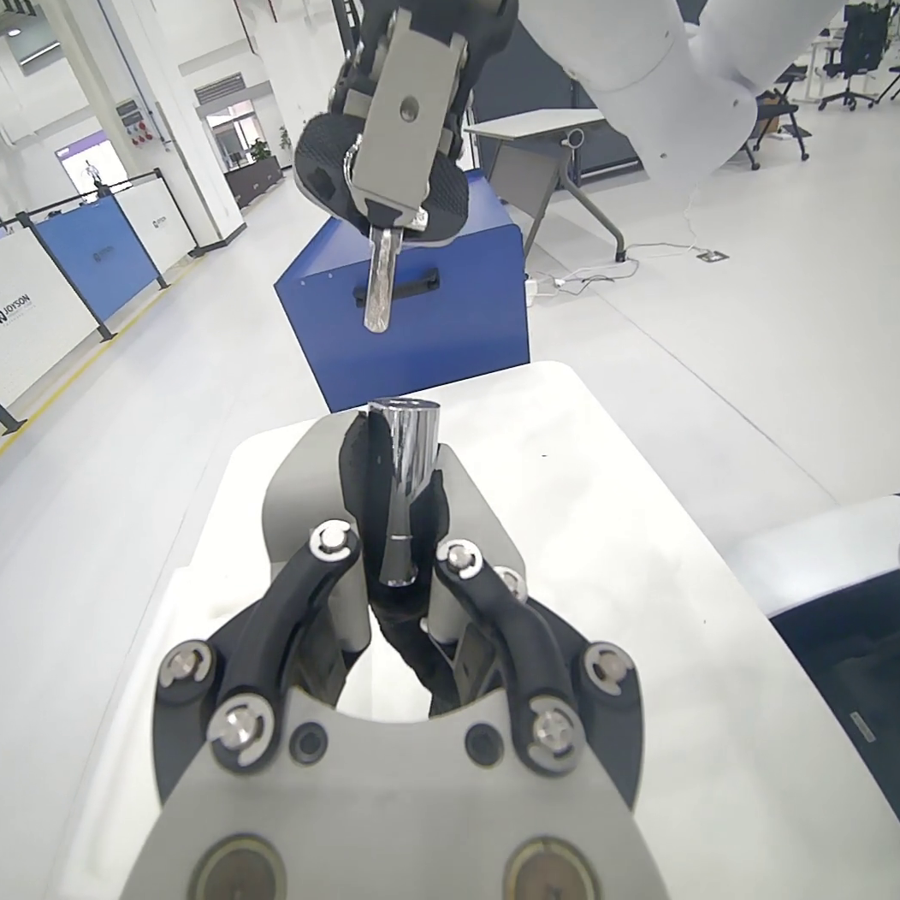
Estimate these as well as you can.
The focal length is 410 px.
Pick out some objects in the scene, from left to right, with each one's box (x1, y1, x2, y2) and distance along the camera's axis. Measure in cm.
1. blue partition panel: [37, 197, 157, 320]; 379.3 cm
2. white partition panel: [115, 178, 196, 274]; 467.5 cm
3. blue box: [275, 170, 530, 412]; 69.1 cm
4. white folding table: [467, 108, 626, 262]; 222.0 cm

